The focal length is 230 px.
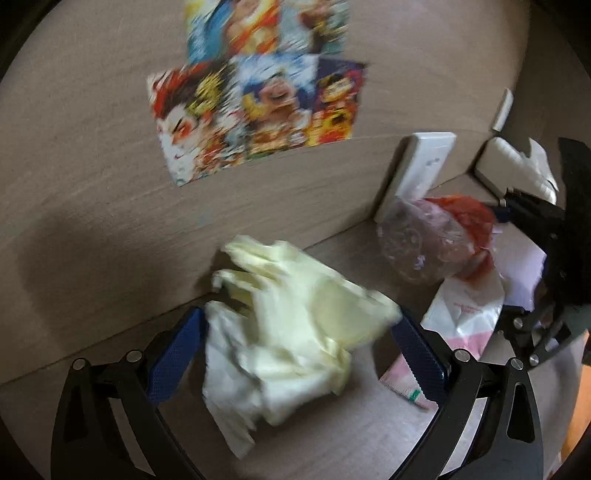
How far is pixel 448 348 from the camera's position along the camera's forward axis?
6.9 cm

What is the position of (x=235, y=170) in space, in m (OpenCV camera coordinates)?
(-0.023, -0.029, 0.079)

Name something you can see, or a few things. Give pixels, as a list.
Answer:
- crumpled yellow paper (296, 321)

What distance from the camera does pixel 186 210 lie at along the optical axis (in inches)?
3.09

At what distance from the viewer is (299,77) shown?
0.202 feet

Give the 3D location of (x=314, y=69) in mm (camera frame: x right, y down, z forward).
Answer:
(7, -63, 61)

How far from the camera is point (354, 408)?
9.6 centimetres

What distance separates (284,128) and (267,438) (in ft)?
0.461

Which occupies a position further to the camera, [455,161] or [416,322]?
[455,161]

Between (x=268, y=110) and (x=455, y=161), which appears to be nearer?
(x=268, y=110)

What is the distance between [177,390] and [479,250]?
0.694 ft

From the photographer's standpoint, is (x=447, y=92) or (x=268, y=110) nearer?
(x=268, y=110)

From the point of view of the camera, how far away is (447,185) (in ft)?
0.821

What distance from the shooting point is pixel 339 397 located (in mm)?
100

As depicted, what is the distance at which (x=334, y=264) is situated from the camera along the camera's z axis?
15.2cm

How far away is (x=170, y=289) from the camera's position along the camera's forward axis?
0.105 m

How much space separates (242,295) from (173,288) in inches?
1.56

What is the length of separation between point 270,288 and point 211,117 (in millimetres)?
67
